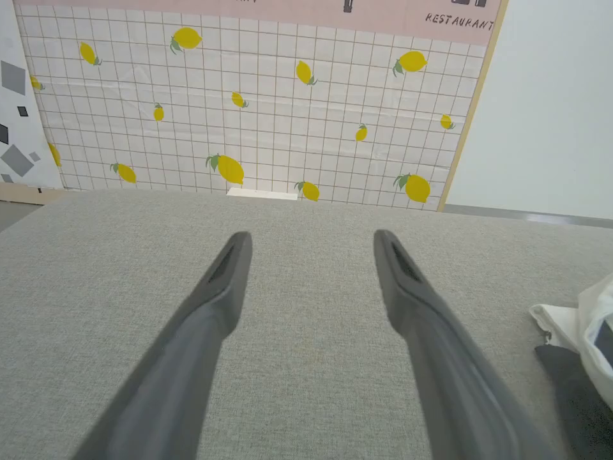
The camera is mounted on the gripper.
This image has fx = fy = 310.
the point at (x=329, y=344) camera depth = 0.262 m
the point at (x=503, y=210) vs the point at (x=12, y=32) closest = The point at (x=12, y=32)
estimated depth of the point at (x=20, y=248) = 0.343 m
the point at (x=285, y=429) depth estimate = 0.207 m
the point at (x=290, y=314) depth value = 0.286 m
the point at (x=293, y=260) depth from viewpoint = 0.353 m
